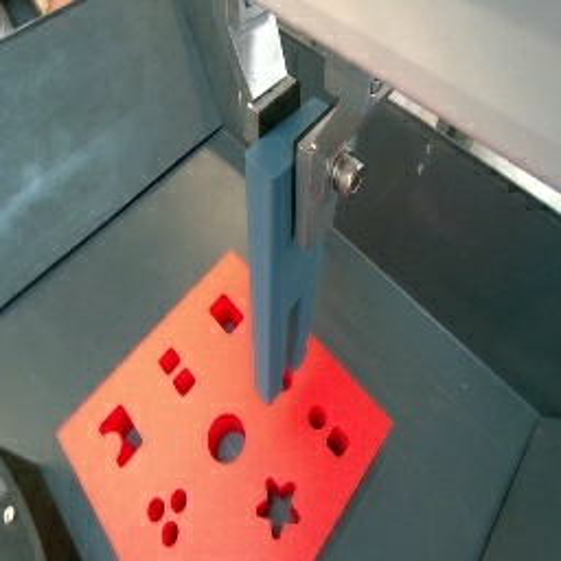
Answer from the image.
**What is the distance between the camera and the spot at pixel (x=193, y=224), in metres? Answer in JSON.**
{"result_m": 0.49}

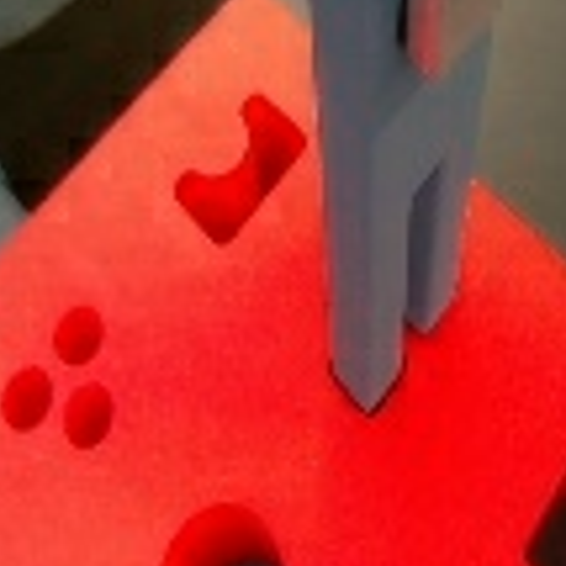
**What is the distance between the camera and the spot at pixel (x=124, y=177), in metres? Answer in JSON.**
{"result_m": 0.28}

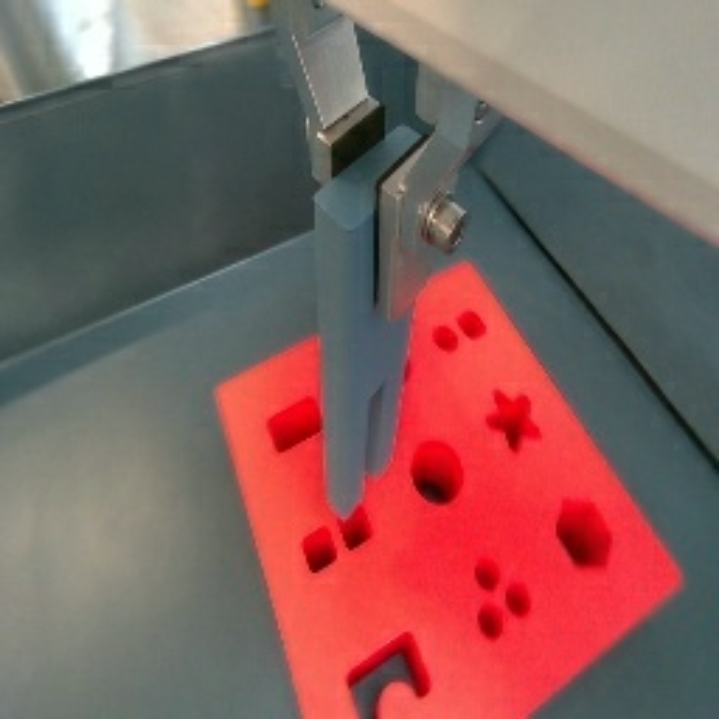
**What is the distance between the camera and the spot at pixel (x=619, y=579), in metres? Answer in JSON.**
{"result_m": 0.26}

